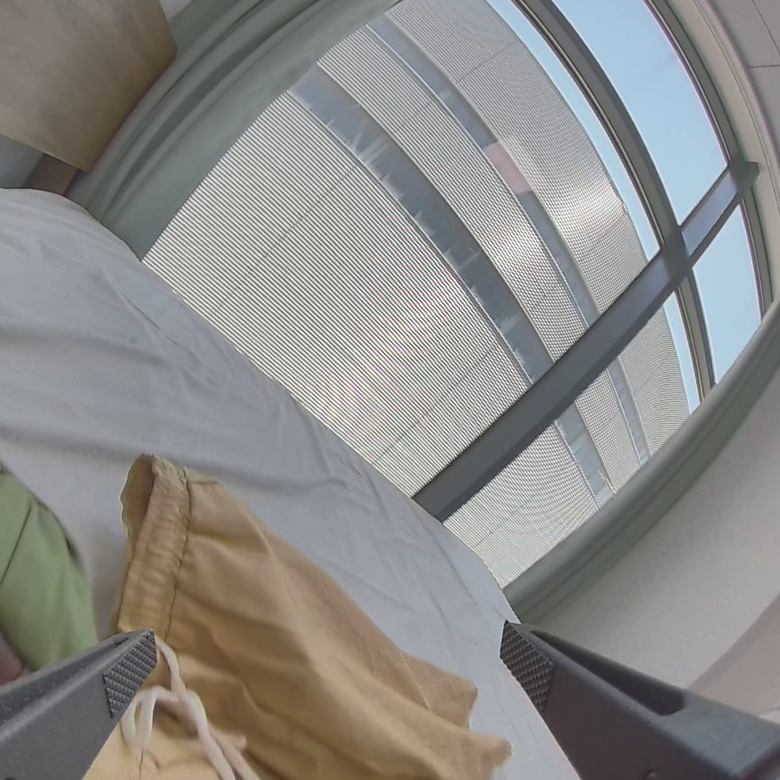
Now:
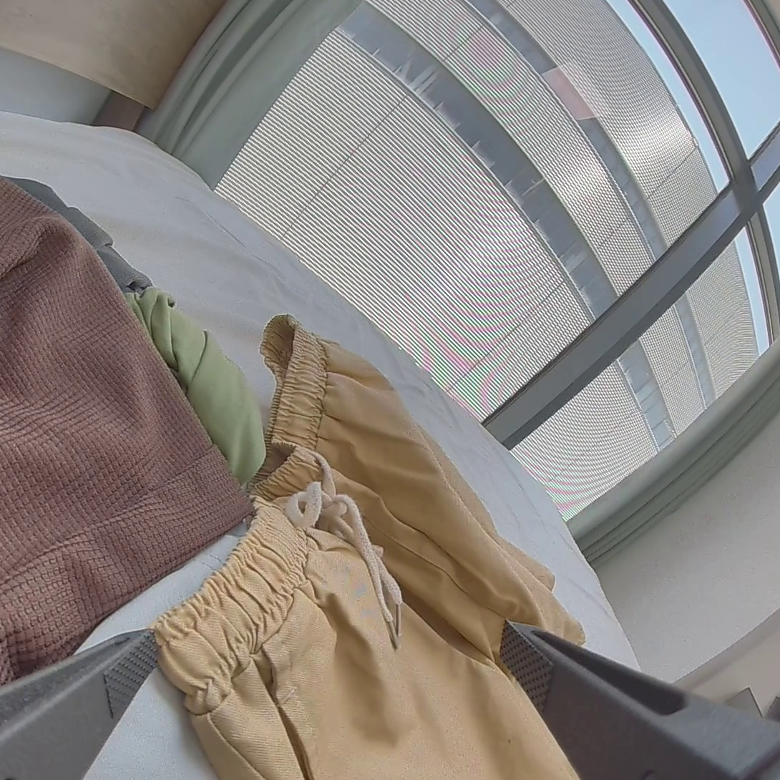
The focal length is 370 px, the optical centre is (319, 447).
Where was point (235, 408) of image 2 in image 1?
[50, 618]
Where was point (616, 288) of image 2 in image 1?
[550, 352]
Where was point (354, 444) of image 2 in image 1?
[211, 628]
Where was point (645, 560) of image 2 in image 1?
[591, 614]
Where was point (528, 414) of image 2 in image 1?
[465, 482]
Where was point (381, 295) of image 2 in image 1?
[314, 367]
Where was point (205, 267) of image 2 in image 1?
[95, 367]
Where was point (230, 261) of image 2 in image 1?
[130, 353]
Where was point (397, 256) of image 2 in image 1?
[330, 328]
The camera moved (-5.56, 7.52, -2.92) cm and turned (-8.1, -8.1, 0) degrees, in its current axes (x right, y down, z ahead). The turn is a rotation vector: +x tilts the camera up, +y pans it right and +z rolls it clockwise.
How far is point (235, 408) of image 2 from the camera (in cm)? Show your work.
Same point in image 1: (50, 618)
Lens distortion: too large to triangulate
Depth ≈ 18.5 cm
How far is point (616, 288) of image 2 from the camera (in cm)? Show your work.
Same point in image 1: (550, 352)
Lens distortion: too large to triangulate
Depth ≈ 113.6 cm
